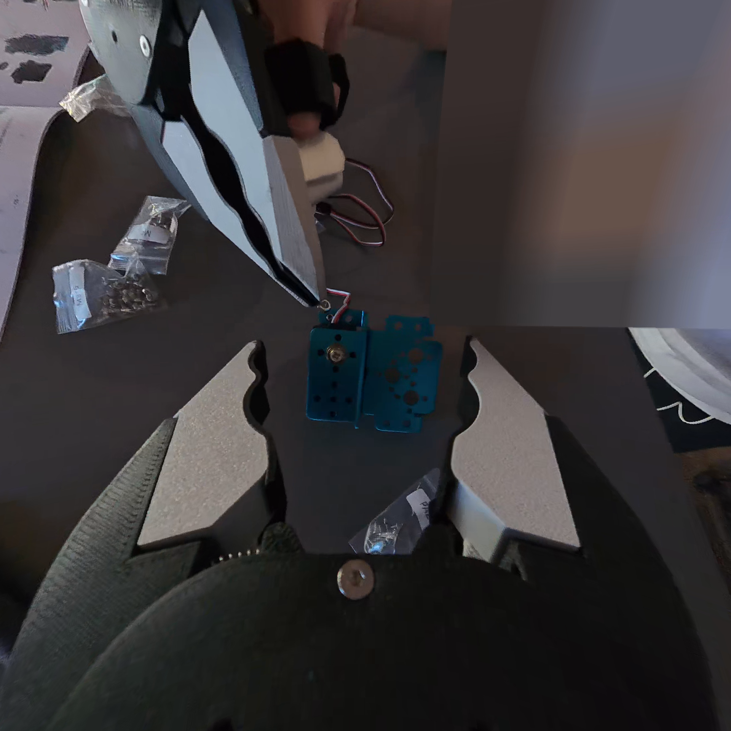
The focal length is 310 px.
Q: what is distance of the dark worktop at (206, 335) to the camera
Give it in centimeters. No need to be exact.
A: Roughly 19 centimeters.
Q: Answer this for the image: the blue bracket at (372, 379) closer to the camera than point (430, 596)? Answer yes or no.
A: No.
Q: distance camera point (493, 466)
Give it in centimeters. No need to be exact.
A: Roughly 7 centimeters.
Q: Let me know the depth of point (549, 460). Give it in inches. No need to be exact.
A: Roughly 3 inches.
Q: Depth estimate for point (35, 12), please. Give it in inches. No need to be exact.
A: Roughly 11 inches.
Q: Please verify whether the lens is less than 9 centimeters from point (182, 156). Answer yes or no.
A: No.
